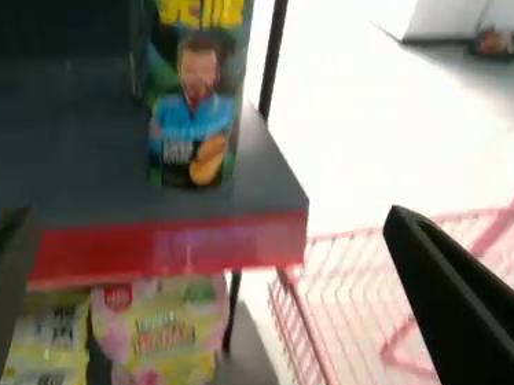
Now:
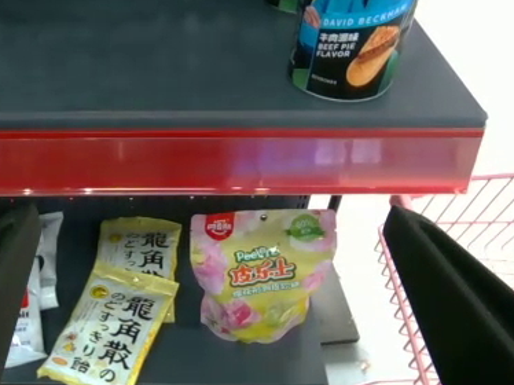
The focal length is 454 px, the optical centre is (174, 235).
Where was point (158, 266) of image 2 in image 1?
[69, 338]
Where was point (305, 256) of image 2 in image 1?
[202, 319]
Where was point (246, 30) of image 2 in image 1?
[116, 130]
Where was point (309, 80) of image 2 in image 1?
[162, 178]
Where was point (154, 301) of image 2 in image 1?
[64, 376]
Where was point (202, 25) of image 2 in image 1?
[77, 126]
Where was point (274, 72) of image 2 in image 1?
[136, 169]
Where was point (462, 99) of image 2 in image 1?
[290, 186]
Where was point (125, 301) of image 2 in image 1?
[34, 379]
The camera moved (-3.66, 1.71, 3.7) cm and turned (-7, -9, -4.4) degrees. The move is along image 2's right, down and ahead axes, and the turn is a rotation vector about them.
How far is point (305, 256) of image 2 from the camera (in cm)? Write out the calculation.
In image 1: (202, 319)
Lens distortion: small
Without the rotation = (202, 319) rotated by (7, 9, 4.4) degrees = (269, 268)
Disparity in x = 269 - 305 = -36 px
Pixels from centre = 269 - 174 = 95 px
Depth = (focal length * move right - pixels from centre * move ahead) / disparity = (454 * (-3.66) - 95 * 3.7) / (-36) = (-1661.64 - 351.5) / (-36) = -2013.14 / (-36) = 55.9 cm
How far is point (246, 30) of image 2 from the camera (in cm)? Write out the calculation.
In image 1: (116, 130)
Lens distortion: small
Without the rotation = (116, 130) rotated by (7, 9, 4.4) degrees = (197, 69)
Disparity in x = 197 - 246 = -49 px
Pixels from centre = 197 - 174 = 23 px
Depth = (focal length * move right - pixels from centre * move ahead) / disparity = (454 * (-3.66) - 23 * 3.7) / (-49) = (-1661.64 - 85.1) / (-49) = -1746.74 / (-49) = 35.6 cm
